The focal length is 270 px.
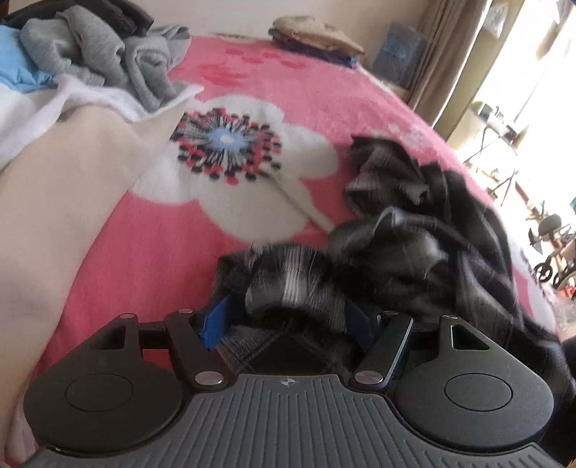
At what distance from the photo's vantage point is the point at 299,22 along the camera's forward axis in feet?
1.900

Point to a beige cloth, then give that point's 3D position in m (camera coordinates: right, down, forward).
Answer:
(64, 198), at (-0.134, -0.026, 0.122)

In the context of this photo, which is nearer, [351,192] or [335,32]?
[351,192]

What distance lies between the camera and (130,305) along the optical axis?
144 mm

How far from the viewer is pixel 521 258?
1.037 feet

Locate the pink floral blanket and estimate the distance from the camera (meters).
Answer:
(288,90), 0.389 meters

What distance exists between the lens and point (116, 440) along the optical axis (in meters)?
0.037

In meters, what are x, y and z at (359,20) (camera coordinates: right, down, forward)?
(0.411, -1.273, 1.156)

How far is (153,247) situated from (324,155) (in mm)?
207

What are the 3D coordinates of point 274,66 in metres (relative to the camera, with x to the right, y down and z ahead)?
(-0.027, -0.342, 0.457)

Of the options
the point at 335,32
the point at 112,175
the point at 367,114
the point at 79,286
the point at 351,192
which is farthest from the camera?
the point at 335,32

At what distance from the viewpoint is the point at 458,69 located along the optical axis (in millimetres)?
1034

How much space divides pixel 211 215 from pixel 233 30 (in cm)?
140.1

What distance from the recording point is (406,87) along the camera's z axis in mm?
1319

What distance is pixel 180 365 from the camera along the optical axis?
0.068m

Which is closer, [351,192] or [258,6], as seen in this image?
[351,192]

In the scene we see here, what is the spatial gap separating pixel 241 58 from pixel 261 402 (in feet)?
1.843

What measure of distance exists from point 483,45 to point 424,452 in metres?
1.983

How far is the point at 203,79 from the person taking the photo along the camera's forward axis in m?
0.343

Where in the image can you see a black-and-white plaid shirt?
(413, 245)
